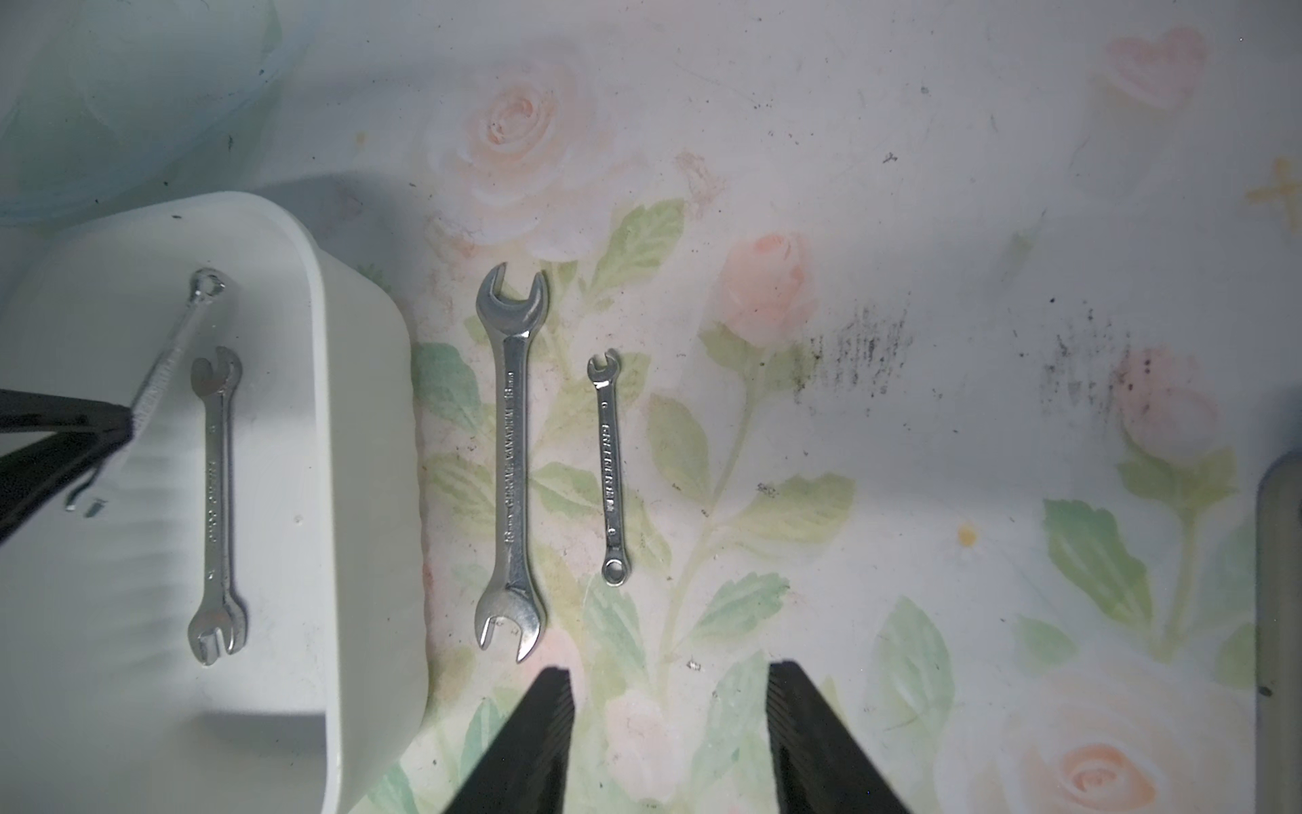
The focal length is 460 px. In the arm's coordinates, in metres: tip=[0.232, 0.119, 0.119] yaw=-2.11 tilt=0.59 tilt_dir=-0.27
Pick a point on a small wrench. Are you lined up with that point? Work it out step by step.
Small wrench: pixel (603, 374)
Where the gripper would land: (700, 566)
Offset right in the image ≈ -0.046 m
Offset up in the image ≈ 0.082 m
Image right, in the arm's axes = (cos(yaw), sin(yaw)) = (cos(-2.11), sin(-2.11)) = (-0.513, -0.858)
Image up, in the arm's axes = (-sin(yaw), cos(yaw)) = (0.858, -0.513)
Move = offset right × image right + offset up × image up = -0.046 × (-0.513, -0.858) + 0.082 × (0.858, -0.513) = (0.094, -0.003) m
Target = tip + move = (0.232, 0.119) + (0.094, -0.003) = (0.326, 0.116) m
Distance to move = √(0.094² + (-0.003)²) = 0.094 m
Lined up (within 0.02 m)? 0.094 ≥ 0.02, so no
